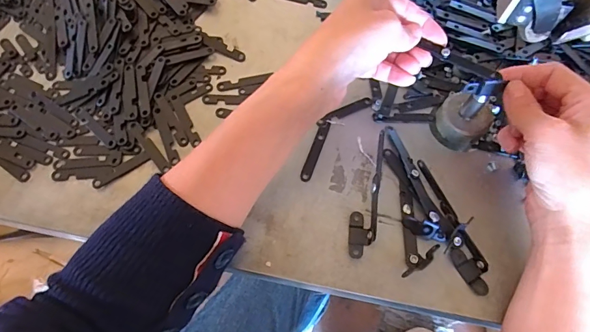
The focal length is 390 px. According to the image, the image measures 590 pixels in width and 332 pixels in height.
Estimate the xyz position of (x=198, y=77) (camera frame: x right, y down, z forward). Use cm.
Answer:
(-8.3, -7.6, 33.7)

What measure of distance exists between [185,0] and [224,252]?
0.247 metres

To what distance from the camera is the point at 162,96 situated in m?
0.325

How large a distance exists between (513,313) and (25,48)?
442 millimetres

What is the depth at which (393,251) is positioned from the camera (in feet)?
0.927

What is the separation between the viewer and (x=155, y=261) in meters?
0.226

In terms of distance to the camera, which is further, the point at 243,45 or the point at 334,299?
the point at 334,299

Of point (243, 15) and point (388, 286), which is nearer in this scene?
point (388, 286)

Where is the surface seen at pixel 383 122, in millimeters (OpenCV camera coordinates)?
(74, -36, 327)

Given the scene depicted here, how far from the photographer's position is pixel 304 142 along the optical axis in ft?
1.038

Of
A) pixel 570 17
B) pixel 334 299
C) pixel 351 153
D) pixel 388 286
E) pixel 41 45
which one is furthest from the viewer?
pixel 334 299

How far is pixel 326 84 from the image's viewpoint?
0.230 meters

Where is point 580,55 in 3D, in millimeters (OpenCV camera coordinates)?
(254, -98, 349)

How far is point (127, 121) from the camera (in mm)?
314

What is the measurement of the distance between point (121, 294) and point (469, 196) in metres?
0.252

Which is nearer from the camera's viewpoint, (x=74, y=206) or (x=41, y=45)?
(x=74, y=206)

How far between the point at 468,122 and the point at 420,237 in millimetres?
102

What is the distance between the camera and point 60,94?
330 millimetres

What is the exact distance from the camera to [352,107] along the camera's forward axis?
0.332m

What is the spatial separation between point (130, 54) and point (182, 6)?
67mm

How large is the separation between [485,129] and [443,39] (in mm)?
81

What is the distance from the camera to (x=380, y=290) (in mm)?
272

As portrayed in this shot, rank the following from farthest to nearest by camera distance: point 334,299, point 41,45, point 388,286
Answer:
1. point 334,299
2. point 41,45
3. point 388,286
